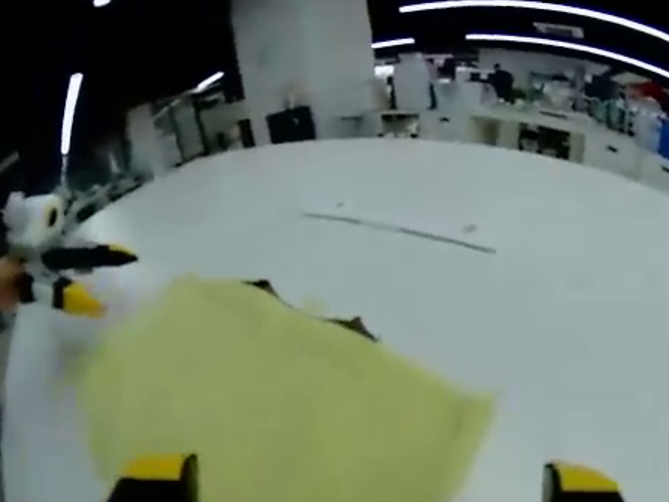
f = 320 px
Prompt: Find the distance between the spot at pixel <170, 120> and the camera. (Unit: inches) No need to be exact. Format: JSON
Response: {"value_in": 201}

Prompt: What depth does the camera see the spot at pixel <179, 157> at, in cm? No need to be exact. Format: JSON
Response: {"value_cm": 542}

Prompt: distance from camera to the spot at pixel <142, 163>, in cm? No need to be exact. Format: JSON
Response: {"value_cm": 493}

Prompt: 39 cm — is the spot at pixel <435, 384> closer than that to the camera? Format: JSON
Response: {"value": true}

